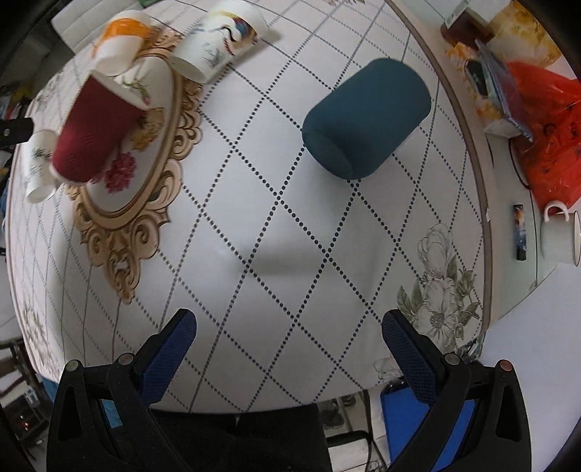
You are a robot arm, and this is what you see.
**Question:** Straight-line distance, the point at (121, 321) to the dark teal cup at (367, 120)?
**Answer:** about 38.8 cm

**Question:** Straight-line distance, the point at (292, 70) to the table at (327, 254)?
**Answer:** about 25.6 cm

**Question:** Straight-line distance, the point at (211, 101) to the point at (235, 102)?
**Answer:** about 3.4 cm

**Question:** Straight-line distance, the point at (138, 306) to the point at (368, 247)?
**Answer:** about 30.6 cm

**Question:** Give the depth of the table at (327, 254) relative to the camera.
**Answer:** about 24.8 cm

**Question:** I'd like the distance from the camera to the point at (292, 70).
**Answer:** about 24.0 cm

